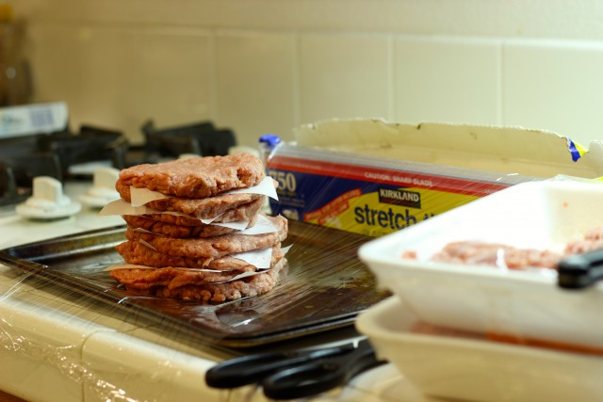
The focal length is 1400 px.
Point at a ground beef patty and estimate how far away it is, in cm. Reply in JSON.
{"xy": [175, 277], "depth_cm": 93.7}
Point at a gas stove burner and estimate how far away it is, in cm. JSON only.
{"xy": [187, 140], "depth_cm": 135.5}
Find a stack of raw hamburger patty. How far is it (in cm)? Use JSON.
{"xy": [201, 231], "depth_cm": 94.6}
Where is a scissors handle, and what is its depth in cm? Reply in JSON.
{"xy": [264, 366], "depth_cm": 80.5}
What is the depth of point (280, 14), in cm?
138.8
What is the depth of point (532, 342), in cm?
74.3
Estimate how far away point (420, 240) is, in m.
0.793
